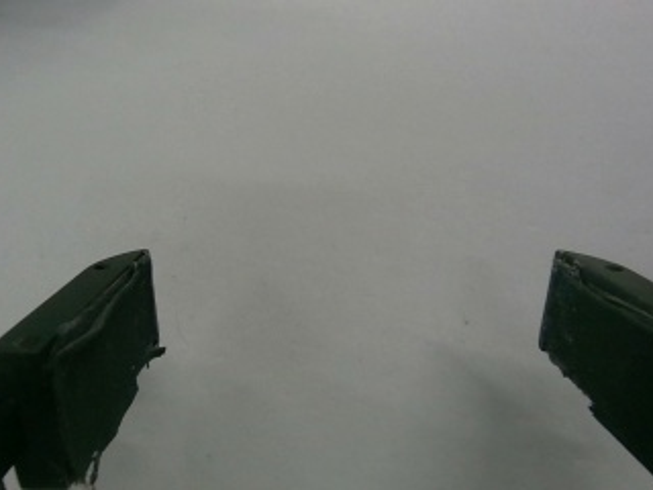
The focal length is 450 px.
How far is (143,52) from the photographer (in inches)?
7.95

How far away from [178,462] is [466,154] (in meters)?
0.144

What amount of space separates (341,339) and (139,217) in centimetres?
7.9

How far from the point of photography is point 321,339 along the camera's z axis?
128 millimetres

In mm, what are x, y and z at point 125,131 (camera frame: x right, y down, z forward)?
(-79, -44, 171)

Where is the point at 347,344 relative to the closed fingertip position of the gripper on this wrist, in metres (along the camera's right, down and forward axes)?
(0.002, 0.022, 0.015)

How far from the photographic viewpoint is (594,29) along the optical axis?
0.229 meters

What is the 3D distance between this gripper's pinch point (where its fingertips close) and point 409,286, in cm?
3.5

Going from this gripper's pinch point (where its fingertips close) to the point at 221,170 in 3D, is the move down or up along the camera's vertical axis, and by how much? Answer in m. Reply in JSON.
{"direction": "up", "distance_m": 0.034}

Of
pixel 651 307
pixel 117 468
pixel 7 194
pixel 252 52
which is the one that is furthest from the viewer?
pixel 252 52

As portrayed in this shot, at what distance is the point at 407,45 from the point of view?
0.213 meters

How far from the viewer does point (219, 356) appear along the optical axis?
123 mm

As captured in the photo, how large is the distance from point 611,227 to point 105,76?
21.0 centimetres

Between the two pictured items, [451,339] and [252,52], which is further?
[252,52]

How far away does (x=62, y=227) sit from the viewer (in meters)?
0.143

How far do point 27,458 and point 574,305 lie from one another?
0.309 feet

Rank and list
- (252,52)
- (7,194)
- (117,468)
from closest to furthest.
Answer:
(117,468)
(7,194)
(252,52)

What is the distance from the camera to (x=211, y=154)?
0.167 m

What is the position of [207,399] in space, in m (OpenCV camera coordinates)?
(-0.032, 0.041, 0.116)

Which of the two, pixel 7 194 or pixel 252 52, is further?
pixel 252 52

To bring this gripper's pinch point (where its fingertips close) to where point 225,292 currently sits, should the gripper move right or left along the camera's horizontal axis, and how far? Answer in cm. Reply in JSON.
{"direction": "left", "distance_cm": 3.5}

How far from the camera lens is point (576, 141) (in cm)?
18.2

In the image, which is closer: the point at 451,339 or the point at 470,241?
the point at 451,339

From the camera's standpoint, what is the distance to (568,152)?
17.8 centimetres

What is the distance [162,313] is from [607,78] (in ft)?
0.705

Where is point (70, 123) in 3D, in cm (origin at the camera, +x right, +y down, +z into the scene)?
(-10.2, -4.8, 17.2)

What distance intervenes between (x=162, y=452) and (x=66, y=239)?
7.6 centimetres
